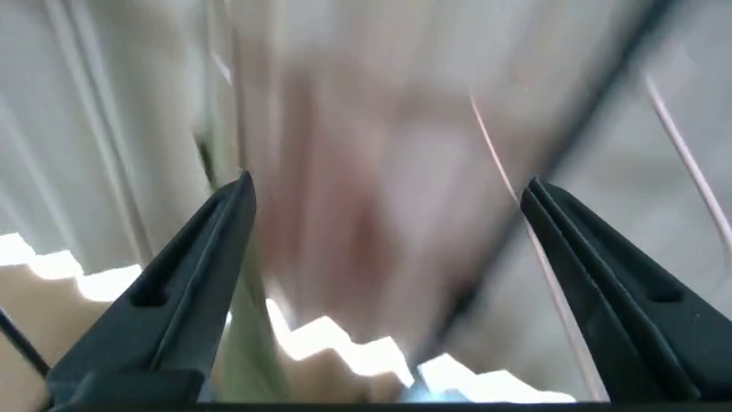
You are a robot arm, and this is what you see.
Depth to pixel (32,340), please.
Answer: approximately 897 mm
Compare the depth of pixel (38,280) and pixel (634,227); which is closer to the camera?
Answer: pixel (634,227)
If I'm looking through this camera, how far away is pixel (29,306)?
Answer: approximately 936 mm
